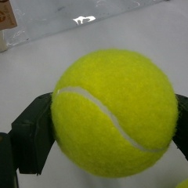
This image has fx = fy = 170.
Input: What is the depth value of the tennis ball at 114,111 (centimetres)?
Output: 6.4 centimetres
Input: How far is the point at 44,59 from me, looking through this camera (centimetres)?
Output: 19.7 centimetres
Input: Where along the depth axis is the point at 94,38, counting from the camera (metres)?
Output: 0.214 metres
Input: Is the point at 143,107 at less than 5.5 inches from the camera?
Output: Yes
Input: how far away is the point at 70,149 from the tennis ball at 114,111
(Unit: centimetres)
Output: 2.7 centimetres
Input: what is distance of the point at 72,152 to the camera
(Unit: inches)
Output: 2.9 inches
